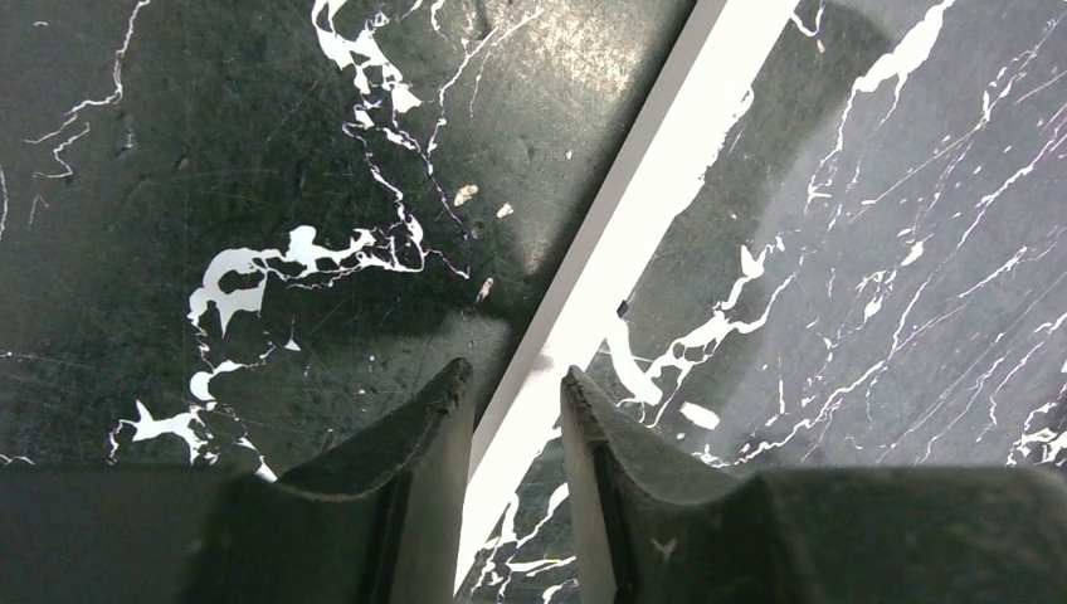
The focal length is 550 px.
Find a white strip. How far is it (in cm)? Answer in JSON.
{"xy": [687, 118], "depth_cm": 13.8}
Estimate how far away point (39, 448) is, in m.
0.152
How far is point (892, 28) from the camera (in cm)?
14.5
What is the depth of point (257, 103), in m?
0.123
